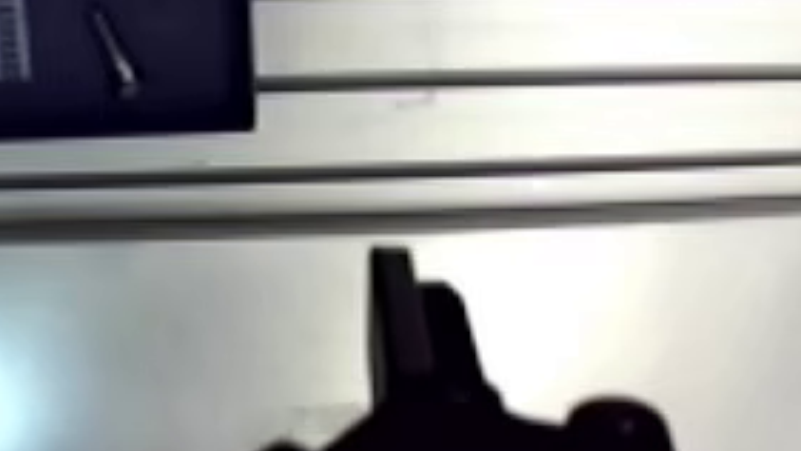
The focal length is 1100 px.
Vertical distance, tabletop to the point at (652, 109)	0.0 inches
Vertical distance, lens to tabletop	21.3 inches
